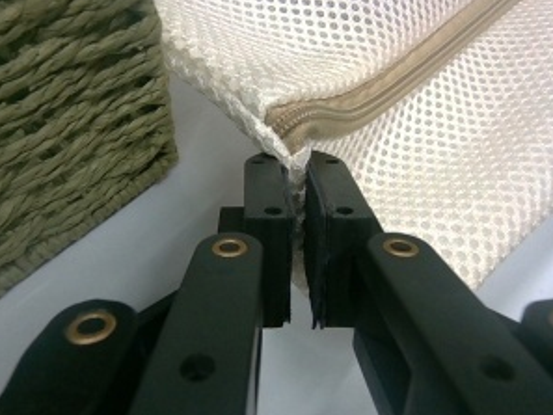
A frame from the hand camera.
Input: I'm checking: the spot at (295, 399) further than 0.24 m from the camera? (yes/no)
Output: no
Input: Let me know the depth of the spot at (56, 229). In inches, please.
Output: 5 in
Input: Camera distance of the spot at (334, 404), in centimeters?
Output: 12 cm
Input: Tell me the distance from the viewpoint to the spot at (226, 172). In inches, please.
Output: 6 in
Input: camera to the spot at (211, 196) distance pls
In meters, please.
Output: 0.14 m
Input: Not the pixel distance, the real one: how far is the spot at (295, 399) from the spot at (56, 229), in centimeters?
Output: 9 cm
